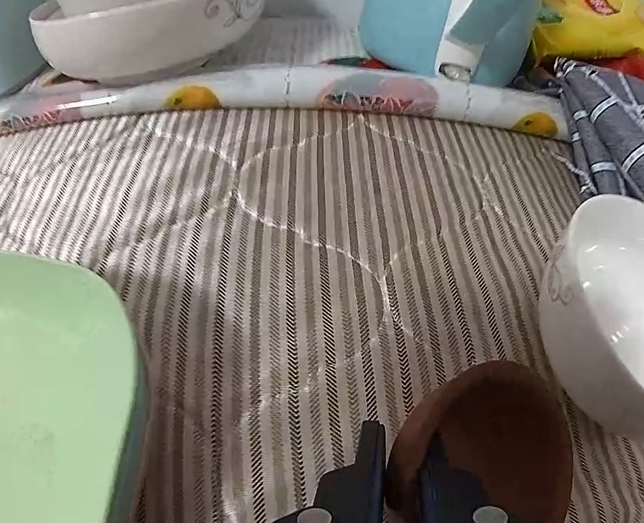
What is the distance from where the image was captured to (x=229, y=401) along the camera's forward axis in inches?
6.46

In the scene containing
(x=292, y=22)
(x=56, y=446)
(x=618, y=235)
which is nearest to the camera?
(x=56, y=446)

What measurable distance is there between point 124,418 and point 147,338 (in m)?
0.07

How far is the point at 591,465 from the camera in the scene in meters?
0.15

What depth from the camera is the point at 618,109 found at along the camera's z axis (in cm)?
23.4

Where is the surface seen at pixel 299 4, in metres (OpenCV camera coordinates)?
(-0.034, -0.269, 0.398)

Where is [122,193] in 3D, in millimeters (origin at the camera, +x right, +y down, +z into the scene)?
(-115, -42, 229)

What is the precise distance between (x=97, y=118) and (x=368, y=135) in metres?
0.19

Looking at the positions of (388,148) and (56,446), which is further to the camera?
(388,148)

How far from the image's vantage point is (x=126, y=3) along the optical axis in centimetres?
22.4

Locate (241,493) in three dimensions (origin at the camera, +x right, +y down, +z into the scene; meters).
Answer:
(-0.032, 0.083, 0.142)

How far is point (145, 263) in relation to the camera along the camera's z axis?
0.20 meters

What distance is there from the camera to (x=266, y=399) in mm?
166

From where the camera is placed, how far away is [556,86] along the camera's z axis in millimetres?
302

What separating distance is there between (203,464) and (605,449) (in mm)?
180

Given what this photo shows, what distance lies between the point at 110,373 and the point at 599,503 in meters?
0.20

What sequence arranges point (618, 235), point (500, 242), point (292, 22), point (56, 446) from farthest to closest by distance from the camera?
point (292, 22), point (500, 242), point (618, 235), point (56, 446)

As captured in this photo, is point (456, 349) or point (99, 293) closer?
point (99, 293)

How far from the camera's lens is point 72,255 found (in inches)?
7.92

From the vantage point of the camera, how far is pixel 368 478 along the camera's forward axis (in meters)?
0.08

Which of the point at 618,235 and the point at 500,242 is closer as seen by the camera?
the point at 618,235

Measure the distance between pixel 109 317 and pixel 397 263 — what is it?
0.448ft

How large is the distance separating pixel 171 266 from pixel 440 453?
0.15 meters
